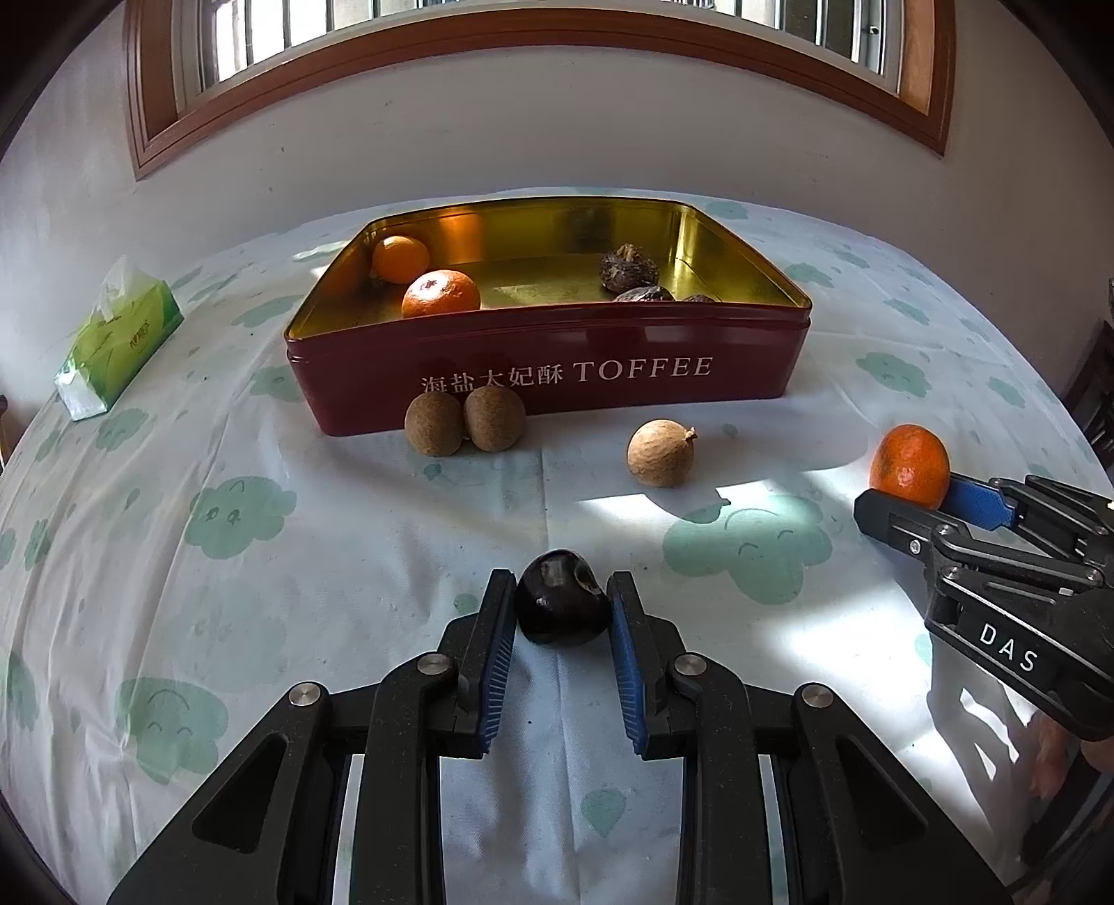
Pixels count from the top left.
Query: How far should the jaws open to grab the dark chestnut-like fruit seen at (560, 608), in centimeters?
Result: 2.4 cm
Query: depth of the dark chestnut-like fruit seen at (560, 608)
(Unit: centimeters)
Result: 10.6 cm
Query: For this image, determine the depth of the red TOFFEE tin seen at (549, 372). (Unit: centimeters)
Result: 16.7 cm
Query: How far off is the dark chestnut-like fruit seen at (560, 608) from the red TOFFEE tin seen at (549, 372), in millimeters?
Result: 96 mm
